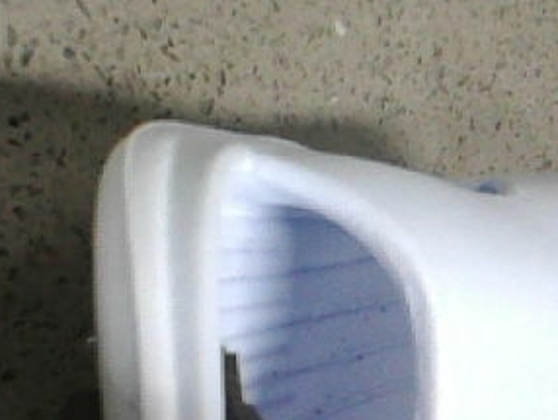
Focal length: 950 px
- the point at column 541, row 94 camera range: 293 millimeters
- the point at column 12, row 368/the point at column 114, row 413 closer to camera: The point at column 114, row 413
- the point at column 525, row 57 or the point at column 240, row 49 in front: The point at column 240, row 49
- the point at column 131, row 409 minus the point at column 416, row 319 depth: -49 millimeters
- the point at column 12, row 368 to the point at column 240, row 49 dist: 83 millimeters
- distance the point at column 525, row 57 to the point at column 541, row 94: 13 millimeters
